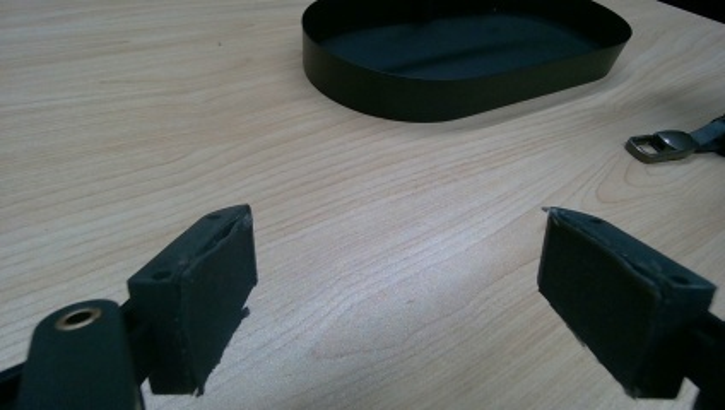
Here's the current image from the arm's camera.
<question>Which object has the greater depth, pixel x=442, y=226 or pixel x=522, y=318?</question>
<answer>pixel x=442, y=226</answer>
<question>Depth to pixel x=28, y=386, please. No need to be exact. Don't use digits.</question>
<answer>forty-eight millimetres</answer>
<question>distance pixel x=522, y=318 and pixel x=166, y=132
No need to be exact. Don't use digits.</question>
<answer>one hundred ninety-nine millimetres</answer>
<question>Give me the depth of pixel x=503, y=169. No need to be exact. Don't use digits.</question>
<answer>two hundred eleven millimetres</answer>
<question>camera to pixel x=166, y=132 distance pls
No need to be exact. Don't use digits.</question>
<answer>two hundred three millimetres</answer>
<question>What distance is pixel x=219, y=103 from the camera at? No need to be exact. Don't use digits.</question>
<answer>two hundred twenty-seven millimetres</answer>
